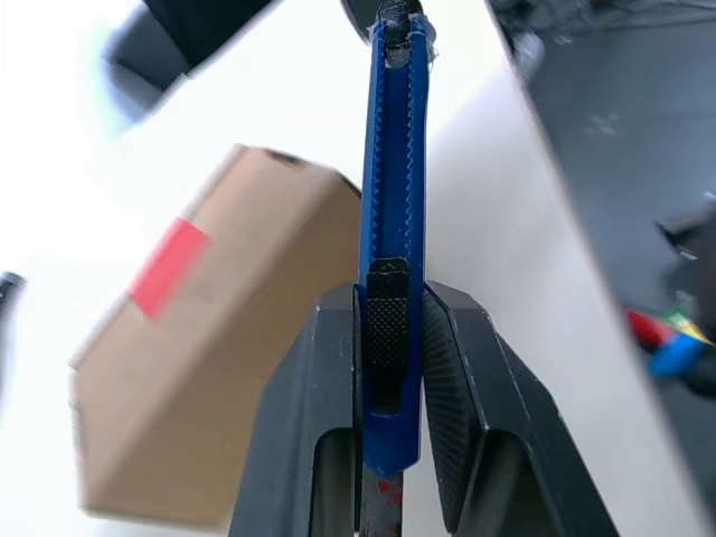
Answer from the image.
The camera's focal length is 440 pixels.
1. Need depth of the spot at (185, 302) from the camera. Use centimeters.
~18.3 cm
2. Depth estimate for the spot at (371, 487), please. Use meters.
~0.088 m
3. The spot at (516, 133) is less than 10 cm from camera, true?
Nope
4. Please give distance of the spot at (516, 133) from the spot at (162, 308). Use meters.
~0.185 m
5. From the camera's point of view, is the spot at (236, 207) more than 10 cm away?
Yep
